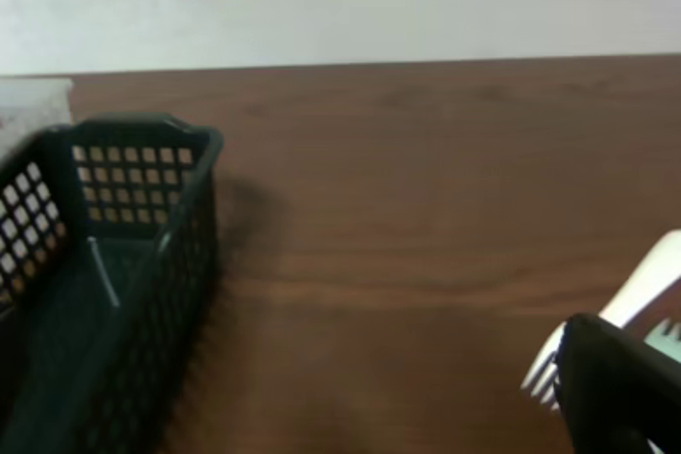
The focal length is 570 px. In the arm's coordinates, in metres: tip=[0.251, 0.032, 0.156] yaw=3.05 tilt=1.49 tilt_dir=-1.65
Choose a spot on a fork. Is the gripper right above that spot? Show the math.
Fork: pixel (680, 250)
Going straight down, the gripper lands: below the picture
Gap right in the picture ≈ 0.201 m
Gap up in the picture ≈ 0.189 m
Picture right, in the arm's axes = (cos(yaw), sin(yaw)) = (cos(3.05), sin(3.05)) = (-0.996, 0.091)
Picture up, in the arm's axes = (-sin(yaw), cos(yaw)) = (-0.091, -0.996)
Move = gap right × picture right + gap up × picture up = 0.201 × (-0.996, 0.091) + 0.189 × (-0.091, -0.996) = (-0.217, -0.170) m
New position = tip + move = (0.251, 0.032) + (-0.217, -0.170) = (0.034, -0.138) m
Distance to move = √((-0.217)² + (-0.170)²) = 0.276 m
Lined up (within 0.02 m)? 0.276 ≥ 0.02, so no
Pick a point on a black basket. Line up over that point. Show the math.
Black basket: pixel (77, 236)
Going straight down, the gripper lands: below the picture
Gap right in the picture ≈ -0.168 m
Gap up in the picture ≈ 0.236 m
Picture right, in the arm's axes = (cos(yaw), sin(yaw)) = (cos(3.05), sin(3.05)) = (-0.996, 0.091)
Picture up, in the arm's axes = (-sin(yaw), cos(yaw)) = (-0.091, -0.996)
Move = gap right × picture right + gap up × picture up = -0.168 × (-0.996, 0.091) + 0.236 × (-0.091, -0.996) = (0.146, -0.250) m
New position = tip + move = (0.251, 0.032) + (0.146, -0.250) = (0.397, -0.218) m
Distance to move = √(0.146² + (-0.250)²) = 0.290 m
Already lined up (within 0.02 m)? 0.290 ≥ 0.02, so no
